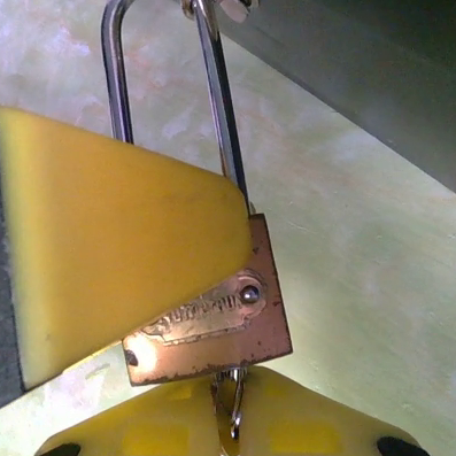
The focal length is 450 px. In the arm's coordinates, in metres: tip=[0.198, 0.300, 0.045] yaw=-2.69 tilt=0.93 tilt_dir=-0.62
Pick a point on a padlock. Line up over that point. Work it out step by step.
Padlock: at (233, 327)
Where the gripper would land: (228, 391)
Gap right in the image ≈ 0.013 m
Gap up in the image ≈ 0.011 m
Image right, in the arm's axes = (cos(yaw), sin(yaw)) = (cos(-2.69), sin(-2.69)) = (-0.900, -0.436)
Image up, in the arm's axes = (-sin(yaw), cos(yaw)) = (0.436, -0.900)
Move = gap right × image right + gap up × image up = 0.013 × (-0.900, -0.436) + 0.011 × (0.436, -0.900) = (-0.007, -0.016) m
New position = tip + move = (0.198, 0.300) + (-0.007, -0.016) = (0.191, 0.284) m
Length of the move = √((-0.007)² + (-0.016)²) = 0.017 m
Lined up already (within 0.02 m)? 0.017 < 0.02, so yes
